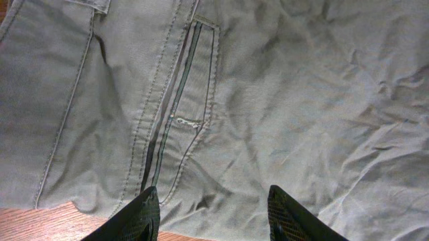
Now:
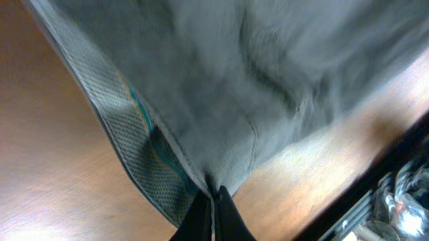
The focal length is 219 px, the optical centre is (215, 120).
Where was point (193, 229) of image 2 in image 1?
on the gripper
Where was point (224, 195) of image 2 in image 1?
on the gripper
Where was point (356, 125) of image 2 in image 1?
out of view
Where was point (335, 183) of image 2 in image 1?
out of view
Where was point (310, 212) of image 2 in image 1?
out of view
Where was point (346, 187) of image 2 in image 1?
out of view
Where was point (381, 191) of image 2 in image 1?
out of view
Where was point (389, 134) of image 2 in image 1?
out of view
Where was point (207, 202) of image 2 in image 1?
on the gripper
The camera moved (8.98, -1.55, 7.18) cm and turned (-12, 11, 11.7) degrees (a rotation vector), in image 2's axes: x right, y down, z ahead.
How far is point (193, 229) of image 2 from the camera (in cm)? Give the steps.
Match in image 1: it moves with the camera, so can't triangulate
Depth ≈ 6.0 cm
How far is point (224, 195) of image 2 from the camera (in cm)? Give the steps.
Match in image 1: it moves with the camera, so can't triangulate
Depth ≈ 8.2 cm
